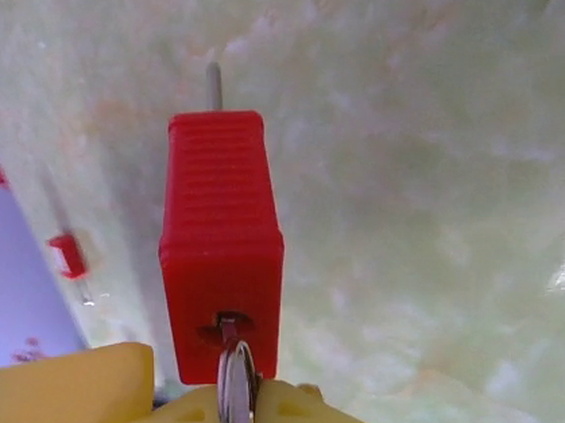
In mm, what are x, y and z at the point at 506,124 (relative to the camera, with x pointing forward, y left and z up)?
(187, -76, 30)

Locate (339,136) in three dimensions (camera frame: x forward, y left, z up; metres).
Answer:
(0.240, -0.025, 0.034)

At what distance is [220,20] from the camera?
0.863 ft

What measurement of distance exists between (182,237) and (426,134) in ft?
0.48

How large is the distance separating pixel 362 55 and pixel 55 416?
0.18 meters

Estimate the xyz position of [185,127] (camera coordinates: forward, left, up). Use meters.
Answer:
(0.108, 0.020, 0.018)

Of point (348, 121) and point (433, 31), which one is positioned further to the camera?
point (348, 121)

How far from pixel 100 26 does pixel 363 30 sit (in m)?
0.21

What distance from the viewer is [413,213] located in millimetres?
230

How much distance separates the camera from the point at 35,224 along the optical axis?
2.132 ft

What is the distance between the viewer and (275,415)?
0.08 metres

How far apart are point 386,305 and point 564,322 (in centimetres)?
8.1

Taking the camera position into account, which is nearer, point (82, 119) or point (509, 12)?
point (509, 12)

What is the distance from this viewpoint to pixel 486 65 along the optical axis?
0.18m

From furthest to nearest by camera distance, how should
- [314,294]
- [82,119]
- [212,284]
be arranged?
[82,119] > [314,294] > [212,284]

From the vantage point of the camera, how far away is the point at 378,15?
0.20 meters

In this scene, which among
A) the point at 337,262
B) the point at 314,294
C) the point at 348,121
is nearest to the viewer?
the point at 348,121

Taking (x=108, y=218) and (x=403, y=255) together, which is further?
(x=108, y=218)

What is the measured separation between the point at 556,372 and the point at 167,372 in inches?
15.25

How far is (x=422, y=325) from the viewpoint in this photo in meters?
0.25

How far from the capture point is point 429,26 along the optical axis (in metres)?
0.19

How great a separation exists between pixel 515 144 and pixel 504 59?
0.096 feet

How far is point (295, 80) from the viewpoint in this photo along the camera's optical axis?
245 mm
